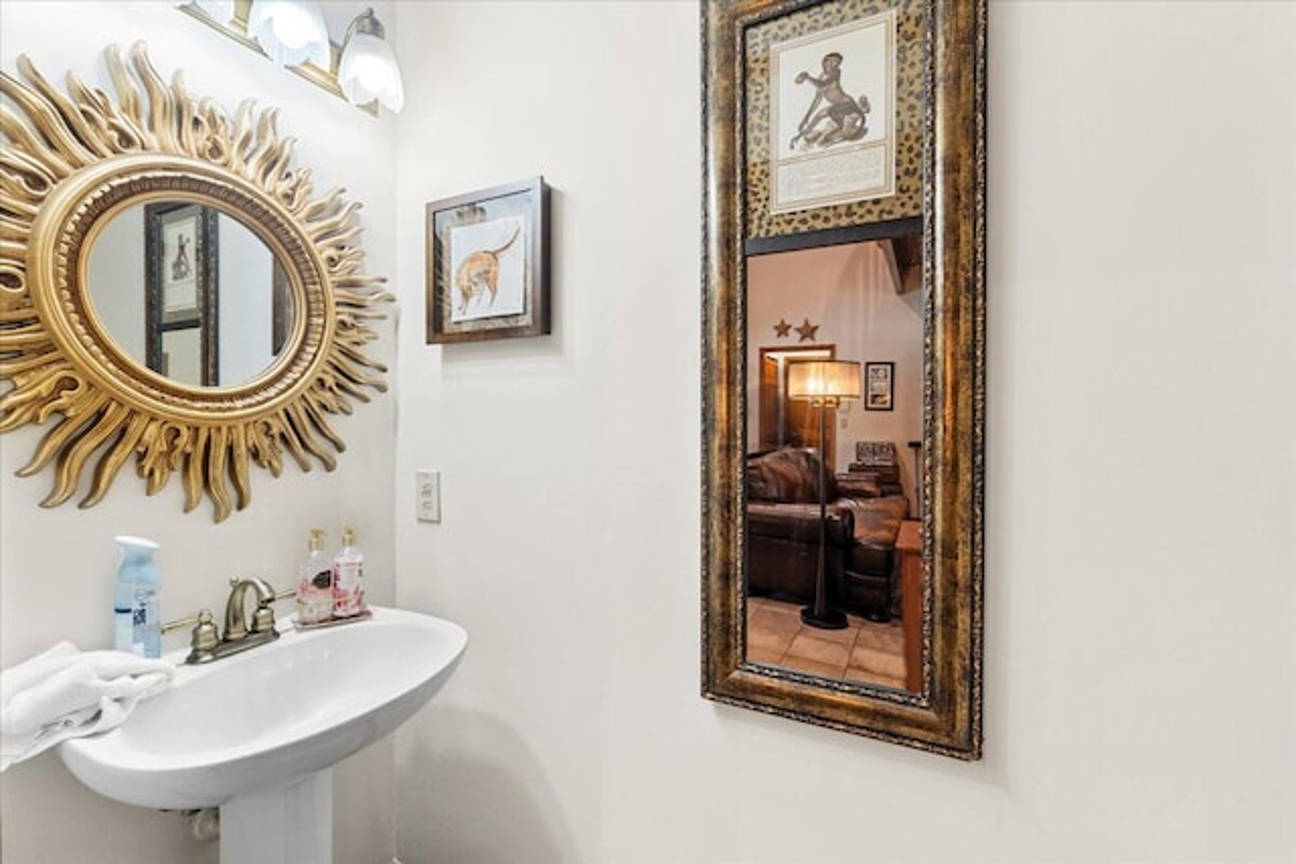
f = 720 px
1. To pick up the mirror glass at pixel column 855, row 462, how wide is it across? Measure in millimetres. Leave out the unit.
249
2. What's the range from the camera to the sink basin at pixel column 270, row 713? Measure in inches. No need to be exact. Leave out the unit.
44
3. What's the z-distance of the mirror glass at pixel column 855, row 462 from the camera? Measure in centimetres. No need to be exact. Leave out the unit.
102
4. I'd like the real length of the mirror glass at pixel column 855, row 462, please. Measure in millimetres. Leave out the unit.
614
